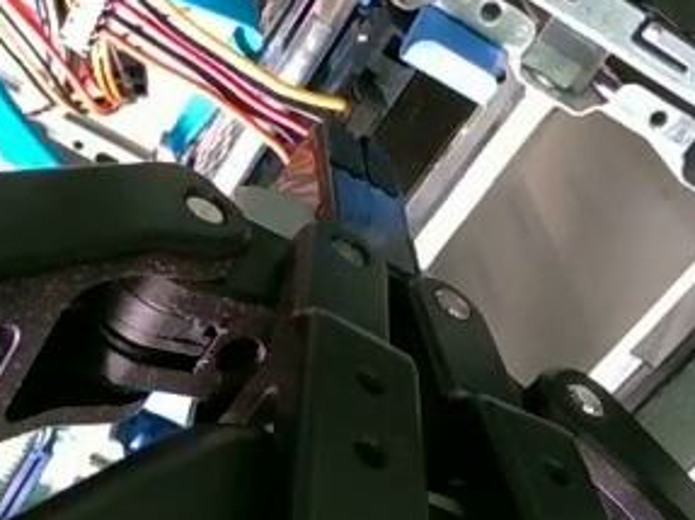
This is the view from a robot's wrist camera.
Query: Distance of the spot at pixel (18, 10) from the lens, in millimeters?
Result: Around 237mm.
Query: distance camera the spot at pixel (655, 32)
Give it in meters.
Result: 0.153m or so.
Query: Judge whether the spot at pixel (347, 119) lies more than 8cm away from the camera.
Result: yes
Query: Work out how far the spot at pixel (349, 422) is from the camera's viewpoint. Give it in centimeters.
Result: It's 8.8cm away.
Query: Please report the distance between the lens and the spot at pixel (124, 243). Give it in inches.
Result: The camera is 3.9in from the spot at pixel (124, 243).
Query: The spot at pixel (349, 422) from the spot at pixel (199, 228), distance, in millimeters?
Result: Roughly 34mm in a straight line.
